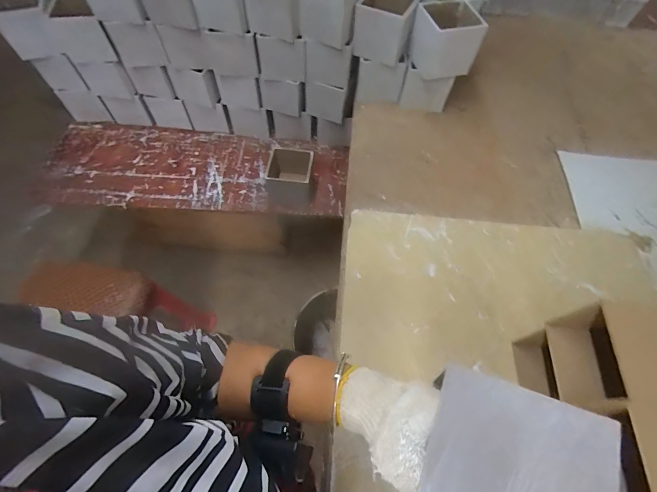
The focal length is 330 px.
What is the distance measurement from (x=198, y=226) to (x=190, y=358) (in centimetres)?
105.2

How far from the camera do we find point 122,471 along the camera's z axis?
0.542ft

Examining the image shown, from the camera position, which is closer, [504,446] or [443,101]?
[504,446]

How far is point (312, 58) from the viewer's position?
0.82 m

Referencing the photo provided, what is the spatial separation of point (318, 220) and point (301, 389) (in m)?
1.05

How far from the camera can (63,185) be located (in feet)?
3.17

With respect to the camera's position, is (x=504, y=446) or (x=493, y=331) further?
(x=493, y=331)

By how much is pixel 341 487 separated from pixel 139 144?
108.5 cm

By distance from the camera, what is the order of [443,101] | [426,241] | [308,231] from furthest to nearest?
[308,231] → [443,101] → [426,241]

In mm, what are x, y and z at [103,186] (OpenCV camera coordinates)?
(-662, -175, 969)

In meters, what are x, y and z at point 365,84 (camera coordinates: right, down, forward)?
(0.096, -0.422, 0.860)

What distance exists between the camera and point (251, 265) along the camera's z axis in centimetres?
139.9

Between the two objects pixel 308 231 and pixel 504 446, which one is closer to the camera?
pixel 504 446

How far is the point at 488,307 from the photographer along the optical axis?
614 mm

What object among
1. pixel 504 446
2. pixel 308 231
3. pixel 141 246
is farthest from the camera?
pixel 141 246

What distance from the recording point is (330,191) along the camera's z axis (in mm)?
972

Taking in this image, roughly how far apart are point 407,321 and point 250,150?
74.4 cm

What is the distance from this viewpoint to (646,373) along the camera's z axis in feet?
1.14

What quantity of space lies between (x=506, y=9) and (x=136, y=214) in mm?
1880

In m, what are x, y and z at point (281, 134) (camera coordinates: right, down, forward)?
(-0.155, -0.369, 1.091)

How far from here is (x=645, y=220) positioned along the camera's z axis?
729mm

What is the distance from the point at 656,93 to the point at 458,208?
109.3 centimetres

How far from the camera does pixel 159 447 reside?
186mm
